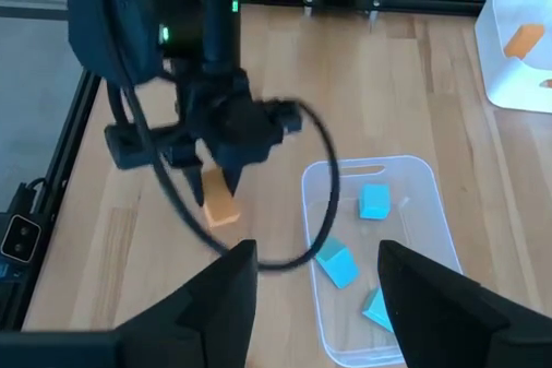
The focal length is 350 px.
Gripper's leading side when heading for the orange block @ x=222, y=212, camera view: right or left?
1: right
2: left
2
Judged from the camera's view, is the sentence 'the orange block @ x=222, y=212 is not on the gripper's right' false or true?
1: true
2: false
1
